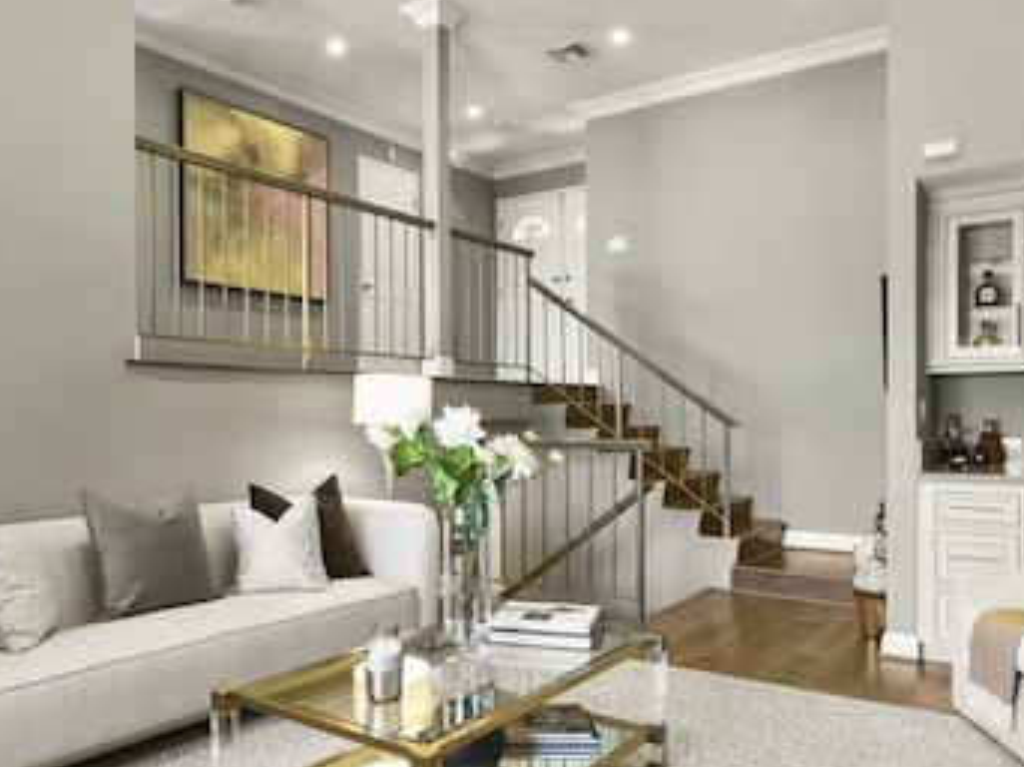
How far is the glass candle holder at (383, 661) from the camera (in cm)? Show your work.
Opposite edges: (383, 626), (383, 704)
Physical size ~ 18.2 cm
Size in the image = 704 - 626 = 78 px
Focal length ~ 860 px
Depth = focal length * physical size / size in the image = 860 * 18.2 / 78 = 200.7 cm
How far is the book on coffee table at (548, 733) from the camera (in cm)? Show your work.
Opposite edges: (506, 733), (598, 729)
Physical size ~ 25.4 cm
Size in the image = sqrt((598 - 506)**2 + (733 - 729)**2) = 92 px
Depth = focal length * physical size / size in the image = 860 * 25.4 / 92 = 237.4 cm
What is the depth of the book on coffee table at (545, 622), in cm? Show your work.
Opposite edges: (489, 621), (602, 627)
Physical size ~ 32.1 cm
Size in the image = sqrt((602 - 489)**2 + (627 - 621)**2) = 113 px
Depth = focal length * physical size / size in the image = 860 * 32.1 / 113 = 244.3 cm
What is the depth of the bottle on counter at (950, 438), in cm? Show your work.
Opposite edges: (956, 413), (951, 472)
Physical size ~ 30.7 cm
Size in the image = sqrt((956 - 951)**2 + (472 - 413)**2) = 59 px
Depth = focal length * physical size / size in the image = 860 * 30.7 / 59 = 447.5 cm
